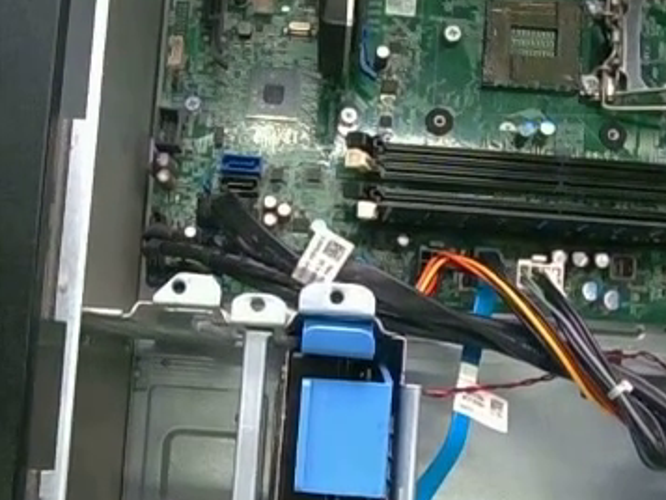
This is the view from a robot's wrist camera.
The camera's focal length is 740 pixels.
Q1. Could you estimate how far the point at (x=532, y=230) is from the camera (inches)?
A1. ~12.0 in

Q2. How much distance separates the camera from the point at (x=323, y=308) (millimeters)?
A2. ~167 mm

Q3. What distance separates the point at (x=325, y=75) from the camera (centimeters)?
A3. ~30.5 cm

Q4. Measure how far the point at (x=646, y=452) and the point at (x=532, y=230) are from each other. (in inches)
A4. ~3.8 in

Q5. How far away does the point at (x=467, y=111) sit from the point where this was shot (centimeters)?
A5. ~32.7 cm

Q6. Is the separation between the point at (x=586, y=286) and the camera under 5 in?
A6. no

